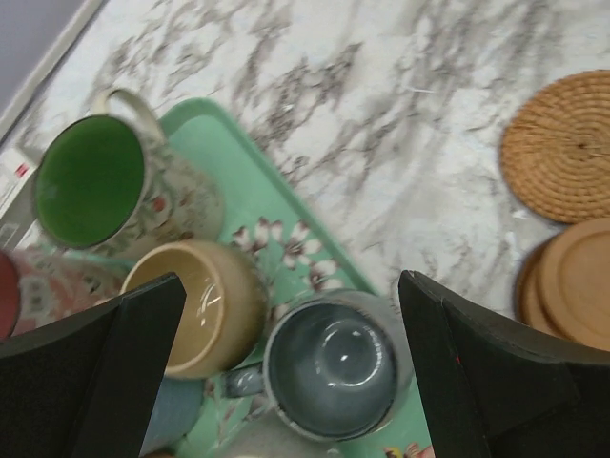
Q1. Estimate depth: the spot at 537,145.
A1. Around 27.6cm.

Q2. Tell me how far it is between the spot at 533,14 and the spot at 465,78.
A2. Around 7.5cm.

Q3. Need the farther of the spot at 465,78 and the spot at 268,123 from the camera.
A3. The spot at 268,123.

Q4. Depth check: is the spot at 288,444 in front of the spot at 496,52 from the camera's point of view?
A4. Yes.

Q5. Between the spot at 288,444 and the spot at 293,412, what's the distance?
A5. Around 2.9cm.

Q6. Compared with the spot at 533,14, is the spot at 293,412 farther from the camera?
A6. No.

